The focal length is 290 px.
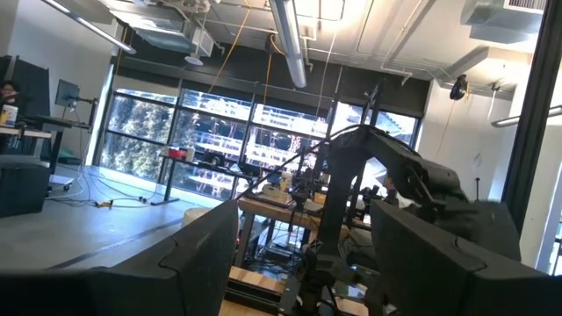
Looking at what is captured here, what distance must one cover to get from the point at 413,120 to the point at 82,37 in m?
5.351

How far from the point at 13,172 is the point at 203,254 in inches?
147.34

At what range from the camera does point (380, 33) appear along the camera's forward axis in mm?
3576

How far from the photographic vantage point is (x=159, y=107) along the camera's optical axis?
4.942 metres

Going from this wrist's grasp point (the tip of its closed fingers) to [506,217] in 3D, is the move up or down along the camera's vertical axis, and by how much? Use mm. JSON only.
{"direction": "down", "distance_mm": 43}

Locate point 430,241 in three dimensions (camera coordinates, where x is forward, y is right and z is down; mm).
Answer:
(71, 37, 21)

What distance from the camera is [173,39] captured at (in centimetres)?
449.1

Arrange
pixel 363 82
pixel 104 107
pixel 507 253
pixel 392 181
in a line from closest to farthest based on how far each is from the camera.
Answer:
pixel 507 253 → pixel 392 181 → pixel 363 82 → pixel 104 107

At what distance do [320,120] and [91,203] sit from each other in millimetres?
3461

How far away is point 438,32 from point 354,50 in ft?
3.670

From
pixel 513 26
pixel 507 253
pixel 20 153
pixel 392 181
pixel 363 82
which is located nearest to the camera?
pixel 507 253

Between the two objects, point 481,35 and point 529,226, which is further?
point 529,226

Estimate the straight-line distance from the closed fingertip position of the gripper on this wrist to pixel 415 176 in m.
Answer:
0.322

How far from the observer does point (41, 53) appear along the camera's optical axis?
389.6 centimetres

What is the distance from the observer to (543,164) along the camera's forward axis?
133.55 inches

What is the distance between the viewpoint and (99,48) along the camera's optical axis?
15.392 ft

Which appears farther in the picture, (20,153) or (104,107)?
(104,107)

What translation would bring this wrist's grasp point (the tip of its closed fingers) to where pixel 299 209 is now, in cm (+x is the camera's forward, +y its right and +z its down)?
(186.1, 10.2, 31.7)

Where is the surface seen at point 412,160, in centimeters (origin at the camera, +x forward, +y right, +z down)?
(39.9, 18.2, -0.1)

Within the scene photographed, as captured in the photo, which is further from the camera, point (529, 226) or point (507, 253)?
point (529, 226)

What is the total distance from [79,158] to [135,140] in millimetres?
887

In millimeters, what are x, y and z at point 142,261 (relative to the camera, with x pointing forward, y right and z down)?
(60, -30, 21)

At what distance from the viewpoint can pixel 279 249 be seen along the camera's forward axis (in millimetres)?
3000

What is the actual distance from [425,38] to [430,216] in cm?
381.8

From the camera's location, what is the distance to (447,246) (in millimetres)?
69

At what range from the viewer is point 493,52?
3.299 m

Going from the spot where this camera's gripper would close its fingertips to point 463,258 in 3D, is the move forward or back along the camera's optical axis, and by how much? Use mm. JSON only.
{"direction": "back", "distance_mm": 46}
